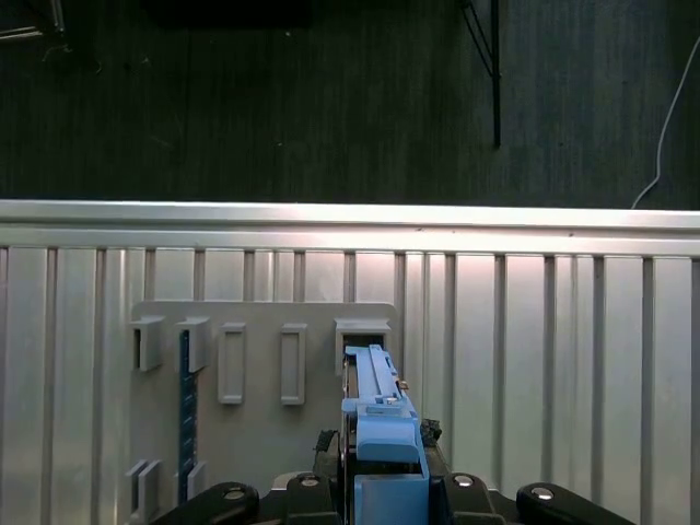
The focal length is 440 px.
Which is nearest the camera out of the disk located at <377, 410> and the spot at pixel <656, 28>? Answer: The disk located at <377, 410>
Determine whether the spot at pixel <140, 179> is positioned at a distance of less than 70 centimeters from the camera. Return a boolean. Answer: False
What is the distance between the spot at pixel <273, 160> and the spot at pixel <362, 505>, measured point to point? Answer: Roughly 111.7 centimeters
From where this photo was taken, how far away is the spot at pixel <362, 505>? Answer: Roughly 12.1 centimeters
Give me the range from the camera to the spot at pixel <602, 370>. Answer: Roughly 34.3 centimeters
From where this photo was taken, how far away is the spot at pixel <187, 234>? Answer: Roughly 34.0 centimeters
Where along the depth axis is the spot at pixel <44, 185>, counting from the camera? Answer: Roughly 116.4 centimeters
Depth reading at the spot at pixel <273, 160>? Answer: Roughly 115.9 centimeters
